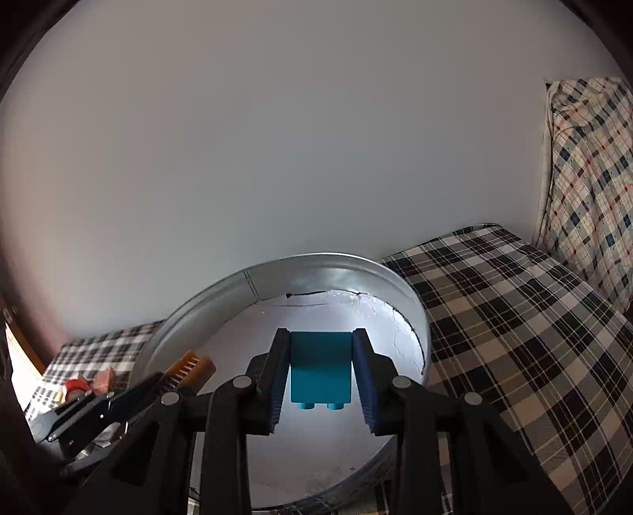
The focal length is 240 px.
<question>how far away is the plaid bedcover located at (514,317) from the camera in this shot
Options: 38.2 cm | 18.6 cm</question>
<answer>18.6 cm</answer>
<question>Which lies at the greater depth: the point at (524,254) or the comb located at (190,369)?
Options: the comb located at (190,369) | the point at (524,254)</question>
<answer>the point at (524,254)</answer>
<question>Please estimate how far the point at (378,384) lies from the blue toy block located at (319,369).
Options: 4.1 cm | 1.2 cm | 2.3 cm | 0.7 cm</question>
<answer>4.1 cm</answer>
